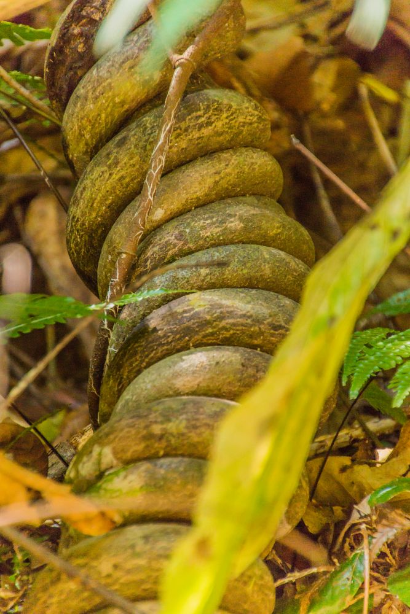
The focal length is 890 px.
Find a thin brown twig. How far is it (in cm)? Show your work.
Position in the image: (321, 194)
Endpoints: (303, 119), (335, 242)
Apparent size = sqrt((335 - 303)^2 + (242 - 119)^2) = 127 px
Physical size: about 8.5 cm
Distance from the camera = focal length * physical size / apparent size = 890 * 8.5 / 127 = 59.6 cm
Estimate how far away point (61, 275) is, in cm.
63.9
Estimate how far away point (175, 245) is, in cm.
41.9
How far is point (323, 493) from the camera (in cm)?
44.5
